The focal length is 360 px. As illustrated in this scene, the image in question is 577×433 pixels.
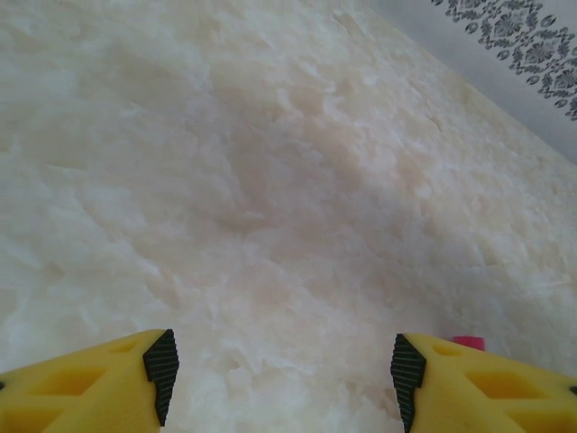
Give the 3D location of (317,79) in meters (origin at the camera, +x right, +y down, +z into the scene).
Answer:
(0.036, -0.142, 0.359)

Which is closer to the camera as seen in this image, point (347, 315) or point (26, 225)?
point (26, 225)

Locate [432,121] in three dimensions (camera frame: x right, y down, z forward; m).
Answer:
(0.179, -0.117, 0.421)

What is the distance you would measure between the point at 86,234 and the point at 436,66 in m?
0.46

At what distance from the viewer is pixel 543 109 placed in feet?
1.68

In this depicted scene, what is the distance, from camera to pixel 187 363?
0.728ft

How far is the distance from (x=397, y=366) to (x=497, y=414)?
38 mm

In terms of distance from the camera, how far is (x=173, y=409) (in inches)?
8.28

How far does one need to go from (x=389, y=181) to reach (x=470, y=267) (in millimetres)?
124

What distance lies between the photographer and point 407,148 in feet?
1.26

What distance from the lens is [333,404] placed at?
9.99 inches

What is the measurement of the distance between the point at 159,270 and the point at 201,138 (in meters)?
0.11

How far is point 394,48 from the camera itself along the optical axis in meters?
0.44

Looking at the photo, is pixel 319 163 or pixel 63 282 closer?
pixel 63 282

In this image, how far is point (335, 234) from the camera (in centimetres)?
30.5

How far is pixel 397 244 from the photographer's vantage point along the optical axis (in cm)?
33.2

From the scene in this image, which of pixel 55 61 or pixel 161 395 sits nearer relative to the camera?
pixel 161 395
